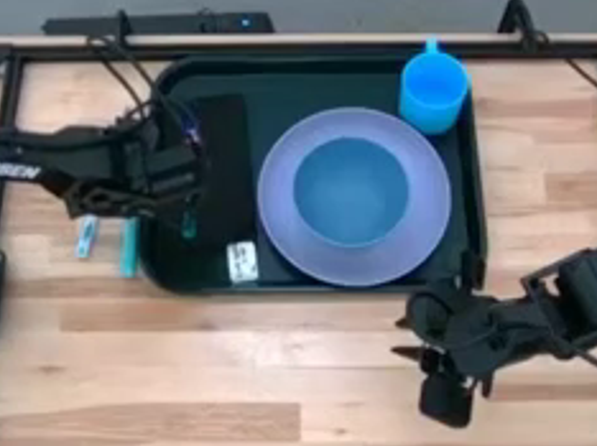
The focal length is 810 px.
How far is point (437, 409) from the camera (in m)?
0.80
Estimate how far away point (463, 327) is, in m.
0.73
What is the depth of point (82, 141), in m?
0.81
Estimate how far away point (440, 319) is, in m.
0.79
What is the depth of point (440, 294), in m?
0.80
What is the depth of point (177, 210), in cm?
98.6
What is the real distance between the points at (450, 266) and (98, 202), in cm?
37.3
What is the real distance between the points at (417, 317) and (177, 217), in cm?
33.7
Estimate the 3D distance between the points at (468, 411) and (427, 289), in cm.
13.6
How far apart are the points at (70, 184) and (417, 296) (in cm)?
36.0
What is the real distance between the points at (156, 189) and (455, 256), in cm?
32.8
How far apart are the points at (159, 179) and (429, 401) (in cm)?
36.1
